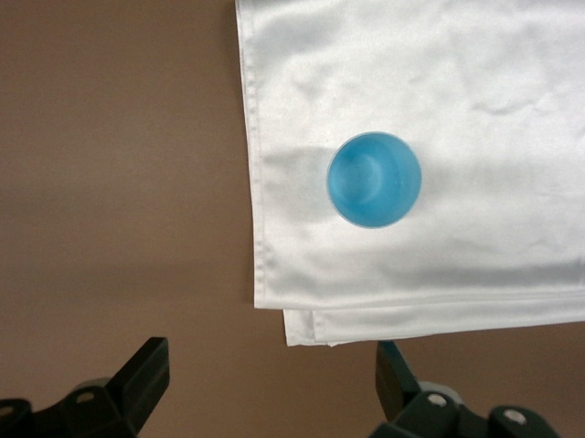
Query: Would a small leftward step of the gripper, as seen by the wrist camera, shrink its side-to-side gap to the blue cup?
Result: No
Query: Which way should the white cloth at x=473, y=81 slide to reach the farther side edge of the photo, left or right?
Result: Left
